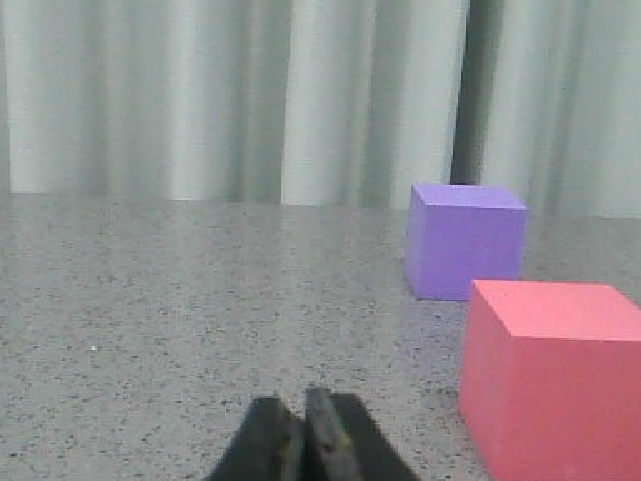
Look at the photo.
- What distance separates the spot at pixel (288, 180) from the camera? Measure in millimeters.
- 693mm
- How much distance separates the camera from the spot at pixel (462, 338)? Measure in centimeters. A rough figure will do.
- 44cm
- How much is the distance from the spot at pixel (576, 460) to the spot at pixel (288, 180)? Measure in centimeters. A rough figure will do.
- 42cm
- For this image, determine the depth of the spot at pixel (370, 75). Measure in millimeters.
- 681mm
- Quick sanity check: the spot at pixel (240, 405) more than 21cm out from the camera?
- yep
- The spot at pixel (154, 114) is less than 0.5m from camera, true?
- nope
